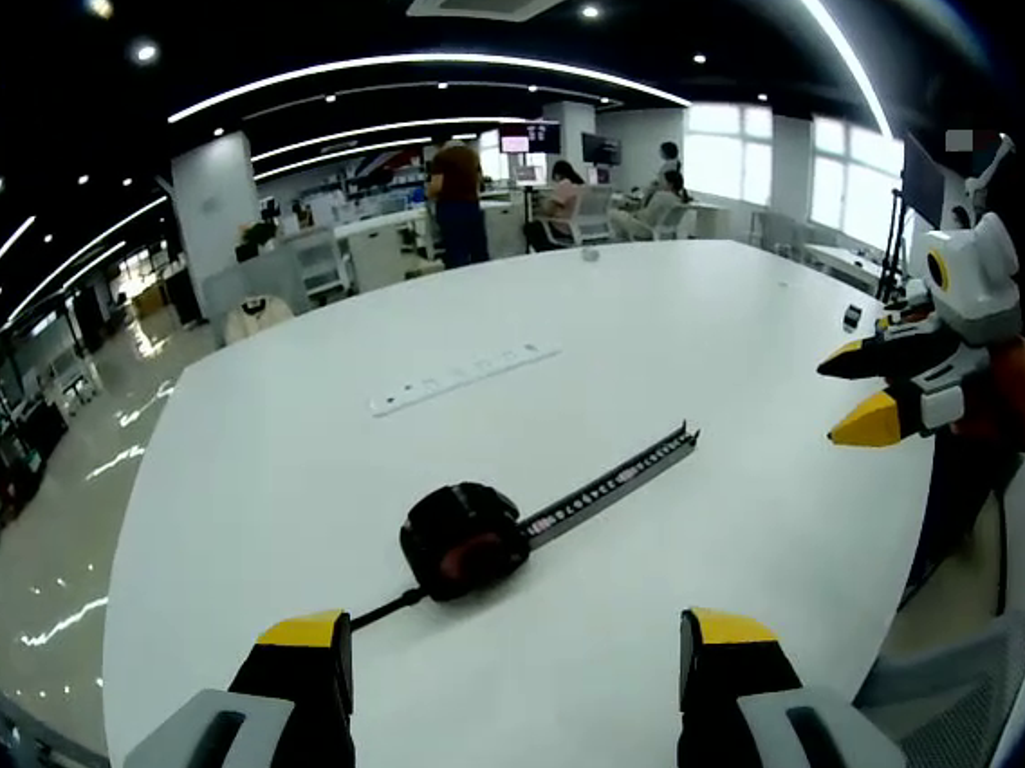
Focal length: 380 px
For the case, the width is 86 millimeters.
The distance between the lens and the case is 238 millimeters.
